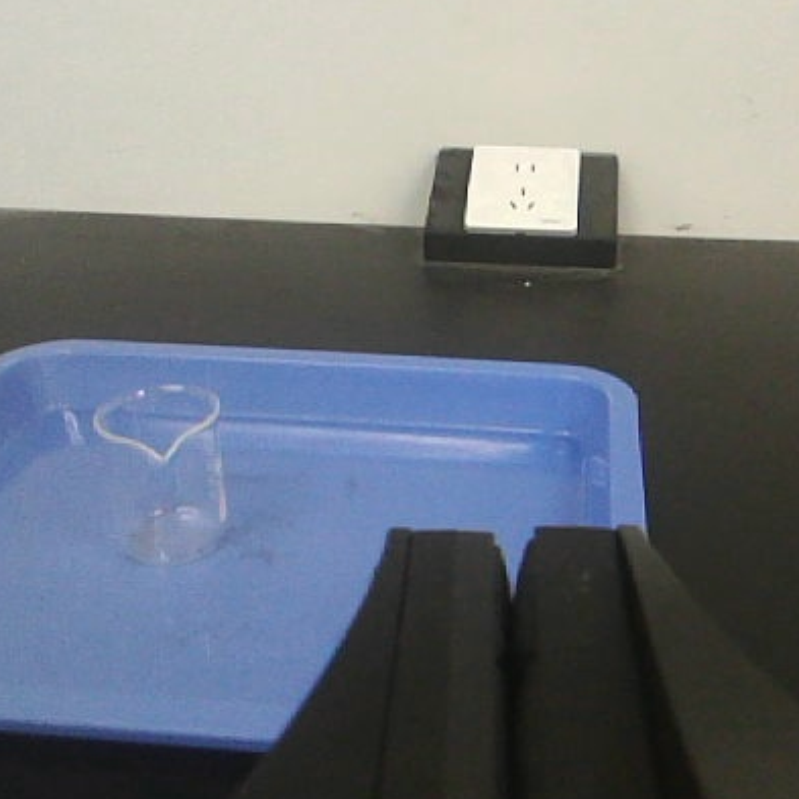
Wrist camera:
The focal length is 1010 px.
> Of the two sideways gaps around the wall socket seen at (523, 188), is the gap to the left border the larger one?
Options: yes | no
yes
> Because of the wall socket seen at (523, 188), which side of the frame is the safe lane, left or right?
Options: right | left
left
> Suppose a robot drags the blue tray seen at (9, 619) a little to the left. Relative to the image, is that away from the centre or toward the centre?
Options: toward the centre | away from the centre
away from the centre
